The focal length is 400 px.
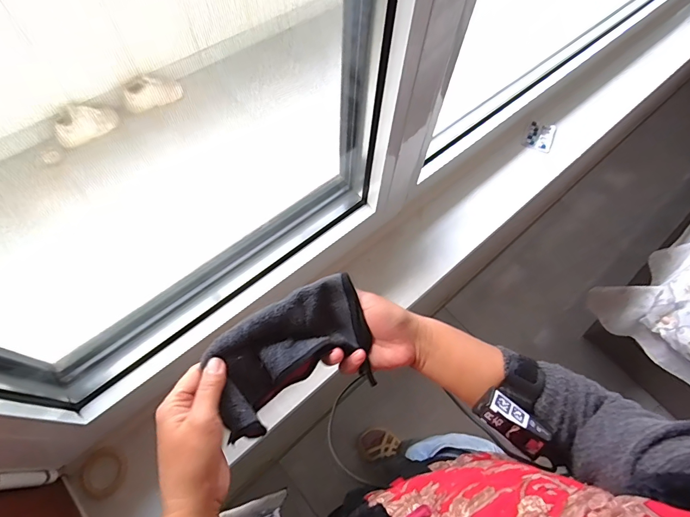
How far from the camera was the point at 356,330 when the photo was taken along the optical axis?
426 millimetres

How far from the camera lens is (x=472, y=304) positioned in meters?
1.941

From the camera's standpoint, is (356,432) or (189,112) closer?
(356,432)

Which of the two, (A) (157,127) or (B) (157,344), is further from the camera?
(A) (157,127)

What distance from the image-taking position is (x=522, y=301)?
1.885 metres

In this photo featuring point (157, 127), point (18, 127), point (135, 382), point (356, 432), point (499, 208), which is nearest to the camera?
point (135, 382)

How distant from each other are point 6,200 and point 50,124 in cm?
40.4

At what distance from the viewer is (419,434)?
1354 millimetres

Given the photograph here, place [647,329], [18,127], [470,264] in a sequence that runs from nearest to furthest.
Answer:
[647,329] → [470,264] → [18,127]

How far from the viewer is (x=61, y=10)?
166.8cm

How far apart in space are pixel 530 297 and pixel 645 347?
667 millimetres

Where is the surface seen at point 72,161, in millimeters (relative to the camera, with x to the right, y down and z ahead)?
(-1279, -459, 1930)

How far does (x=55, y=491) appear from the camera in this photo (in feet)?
1.602

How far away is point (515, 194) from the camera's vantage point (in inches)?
32.13

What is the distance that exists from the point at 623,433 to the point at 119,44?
2.299m

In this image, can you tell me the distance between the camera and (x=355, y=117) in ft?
1.646

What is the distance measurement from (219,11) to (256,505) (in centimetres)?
218.8

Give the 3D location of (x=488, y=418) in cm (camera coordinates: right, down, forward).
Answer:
(13.5, 15.0, 36.6)

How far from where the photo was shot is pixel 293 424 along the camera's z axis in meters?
1.331

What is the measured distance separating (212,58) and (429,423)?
2.002 metres

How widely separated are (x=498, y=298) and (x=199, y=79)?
6.161ft

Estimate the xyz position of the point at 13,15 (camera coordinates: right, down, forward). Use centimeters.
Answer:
(-127.1, -93.7, 158.9)

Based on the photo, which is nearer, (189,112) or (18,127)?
(18,127)
